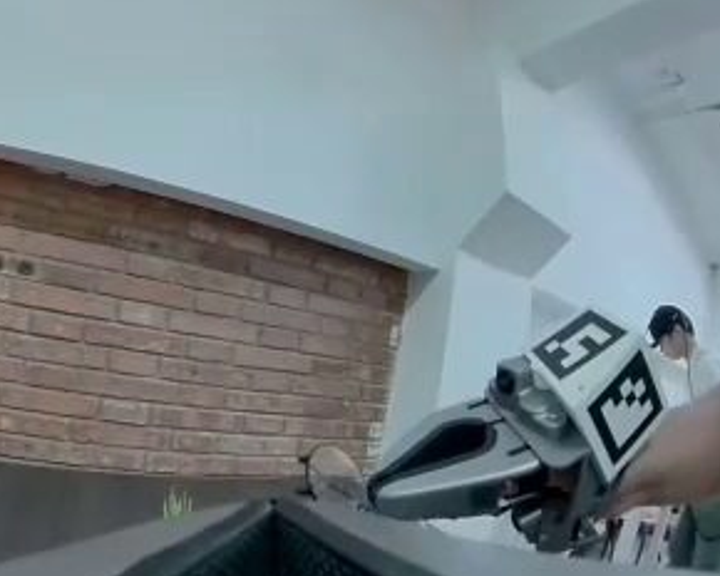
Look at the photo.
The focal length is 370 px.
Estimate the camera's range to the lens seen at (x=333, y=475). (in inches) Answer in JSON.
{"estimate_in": 8.6}
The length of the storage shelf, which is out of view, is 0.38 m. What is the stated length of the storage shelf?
0.38 m
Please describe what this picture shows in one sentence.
A hand-held grey gripper bearing black-and-white square markers is seen in a room with white walls and a section of exposed brick, with a person in a dark cap in the background.
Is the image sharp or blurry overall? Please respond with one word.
Blurry
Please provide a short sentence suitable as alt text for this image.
A gripper with black-and-white markers is held up in a white room with a brick wall section.
